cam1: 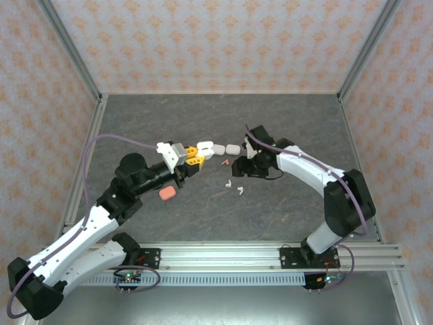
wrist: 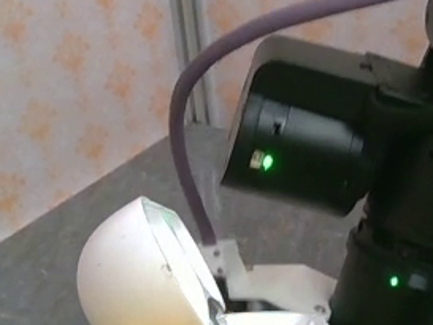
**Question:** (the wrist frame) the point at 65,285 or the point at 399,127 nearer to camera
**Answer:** The point at 399,127

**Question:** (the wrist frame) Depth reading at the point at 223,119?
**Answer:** 983 mm

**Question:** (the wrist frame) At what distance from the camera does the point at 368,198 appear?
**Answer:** 284 mm

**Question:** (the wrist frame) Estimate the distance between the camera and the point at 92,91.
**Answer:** 829 mm

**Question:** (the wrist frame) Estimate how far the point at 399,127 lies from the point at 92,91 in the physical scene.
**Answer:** 628 mm

